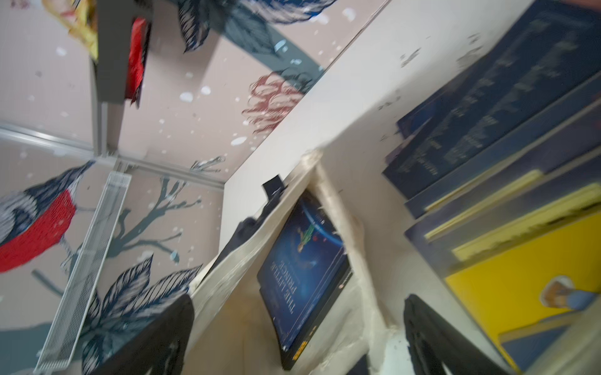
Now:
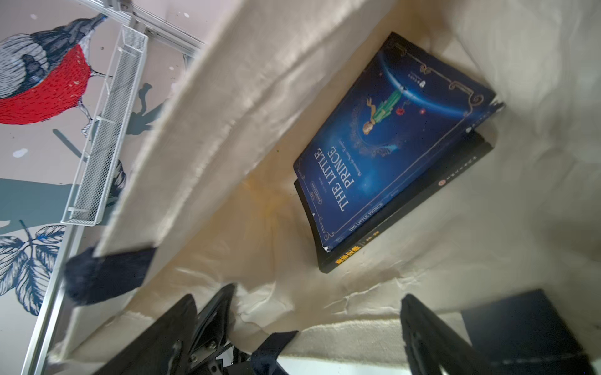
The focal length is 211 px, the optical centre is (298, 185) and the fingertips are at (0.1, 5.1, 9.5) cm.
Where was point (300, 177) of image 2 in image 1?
[263, 287]
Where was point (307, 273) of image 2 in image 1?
[273, 374]
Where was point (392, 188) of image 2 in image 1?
[317, 293]
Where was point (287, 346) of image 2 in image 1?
out of view
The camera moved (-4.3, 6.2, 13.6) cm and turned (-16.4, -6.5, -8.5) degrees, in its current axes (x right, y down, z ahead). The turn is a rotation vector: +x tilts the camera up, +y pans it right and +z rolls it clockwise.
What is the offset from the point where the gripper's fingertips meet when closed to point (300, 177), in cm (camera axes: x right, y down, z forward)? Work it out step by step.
Same point in image 1: (263, 287)
Lens distortion: small, but non-square pixels can throw off triangulation
Depth by eye ~ 33.2 cm
Right of the camera ~ 0.4 cm
Down from the camera ~ -1.1 cm
Offset = (right, down, depth) - fingertips = (0.4, -1.1, 33.2) - (0.1, 5.1, 9.5) = (0.3, -6.2, 23.7) cm
Between the fingers? no
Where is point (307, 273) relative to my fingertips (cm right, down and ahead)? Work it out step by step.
Same point in image 1: (273, 374)
Lens distortion: small
Without the rotation = (273, 374) rotated by (16.4, 6.5, 8.5) degrees = (281, 281)
Shift in x = 281 - 307 = -26 px
Pixels from centre = 281 - 298 = -17 px
Depth = (focal length * move right - pixels from centre * move ahead) / shift = (211 * (-4.3) - (-17) * 13.6) / (-26) = (-907.3 - (-231.2)) / (-26) = -676.1 / (-26) = 26.0 cm
Right of the camera ~ 1.1 cm
Down from the camera ~ 10.2 cm
Offset = (right, down, depth) - fingertips = (1.1, 10.2, 26.0) - (0.1, 5.1, 9.5) = (1.0, 5.1, 16.5) cm
Between the fingers? no
